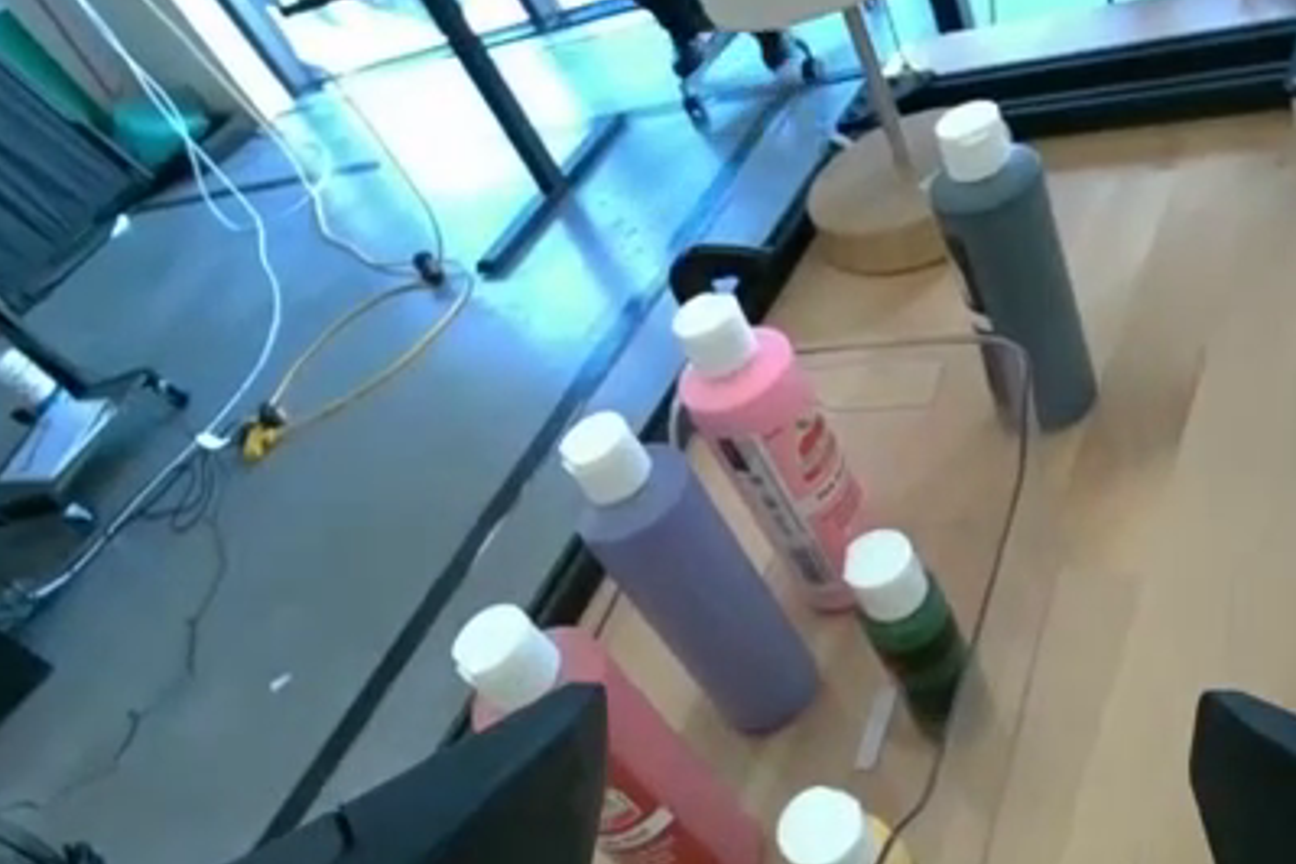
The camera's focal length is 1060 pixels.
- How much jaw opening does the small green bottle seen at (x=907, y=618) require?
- About 3.1 centimeters
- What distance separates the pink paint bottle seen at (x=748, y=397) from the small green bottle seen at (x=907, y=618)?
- About 10.6 centimeters
